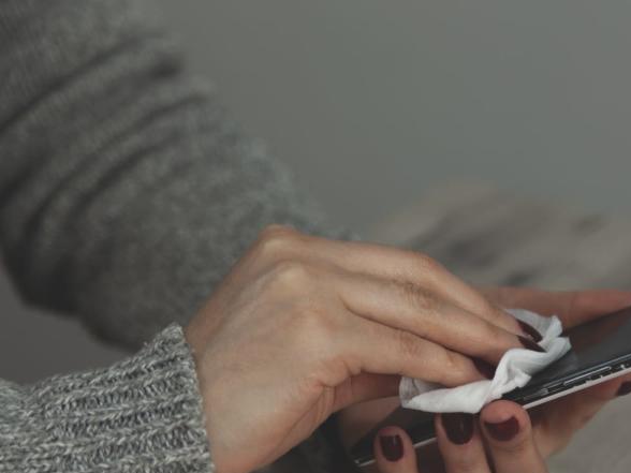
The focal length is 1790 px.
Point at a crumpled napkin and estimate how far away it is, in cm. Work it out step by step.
Pixel: (502, 378)
Opposite edges: (401, 405), (565, 337)
Size in pixels = sqrt((565 - 401)**2 + (405 - 337)**2) = 178 px
True size ~ 6.5 cm
Depth = focal length * true size / size in pixels = 1790 * 6.5 / 178 = 65.4 cm
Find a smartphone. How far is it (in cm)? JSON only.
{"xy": [599, 350], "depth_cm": 66.1}
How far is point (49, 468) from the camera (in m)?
0.629
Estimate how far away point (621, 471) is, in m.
0.727
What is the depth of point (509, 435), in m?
0.656
